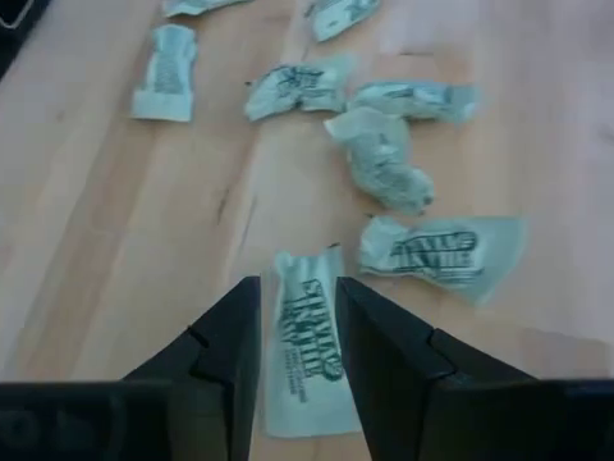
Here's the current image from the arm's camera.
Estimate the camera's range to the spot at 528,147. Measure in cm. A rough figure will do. The spot at 528,147 sits about 18 cm away.
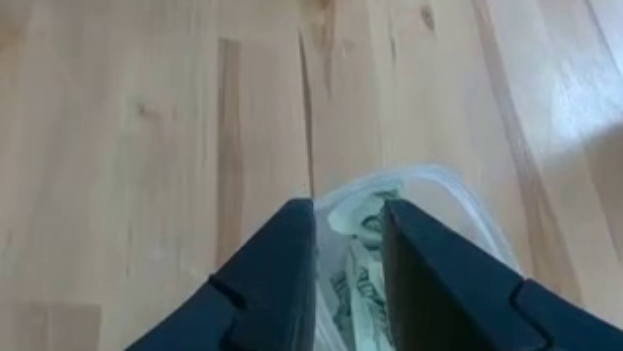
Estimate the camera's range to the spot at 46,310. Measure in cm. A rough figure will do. The spot at 46,310 sits about 23 cm away.
